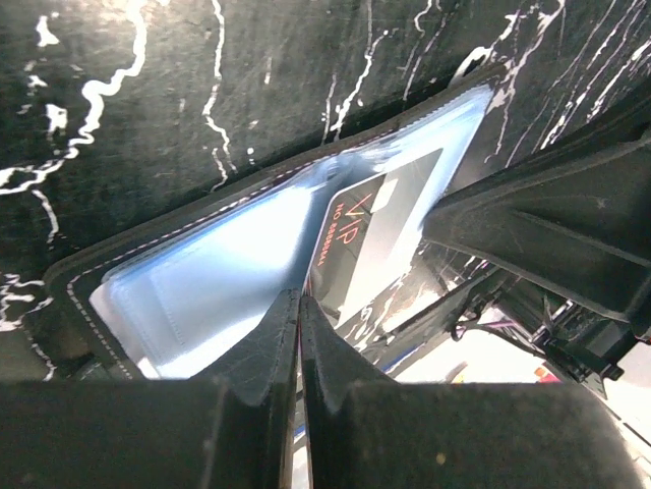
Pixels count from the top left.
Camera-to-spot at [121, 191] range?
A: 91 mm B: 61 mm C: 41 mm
A
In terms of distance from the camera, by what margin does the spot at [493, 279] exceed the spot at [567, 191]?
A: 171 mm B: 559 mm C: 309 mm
C
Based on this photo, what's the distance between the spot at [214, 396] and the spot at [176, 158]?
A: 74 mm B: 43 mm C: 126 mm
A
